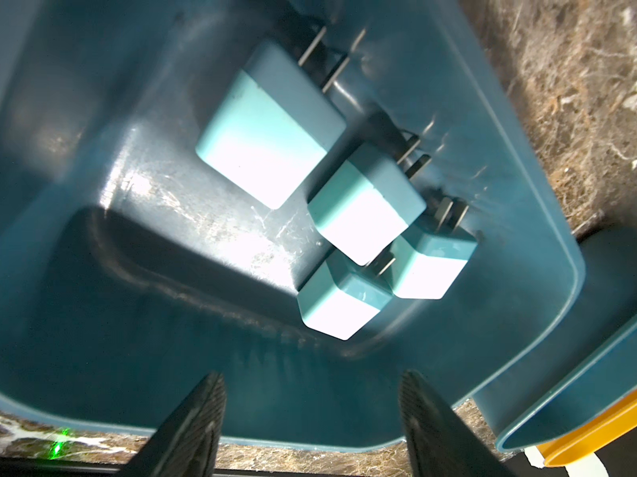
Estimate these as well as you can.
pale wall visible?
no
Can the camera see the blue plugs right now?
yes
